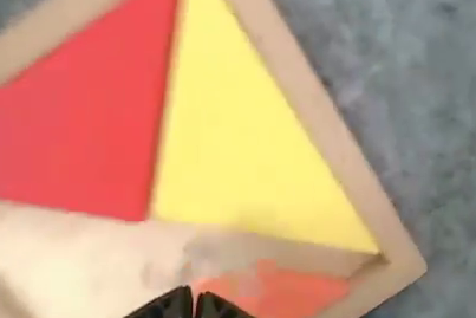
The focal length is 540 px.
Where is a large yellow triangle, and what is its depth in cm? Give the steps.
Location: (241, 167)
Edge pixels: (154, 184), (288, 101)
Size in pixels = √((288 − 154)² + (184 − 101)²) = 158 px
True size ≈ 4.3 cm
Distance = focal length × true size / size in pixels = 540 × 4.3 / 158 = 14.7 cm
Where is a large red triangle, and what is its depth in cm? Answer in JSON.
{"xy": [63, 137], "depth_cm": 14.3}
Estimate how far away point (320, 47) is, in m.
0.153
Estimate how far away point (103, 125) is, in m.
0.143
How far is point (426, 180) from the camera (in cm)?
16.7
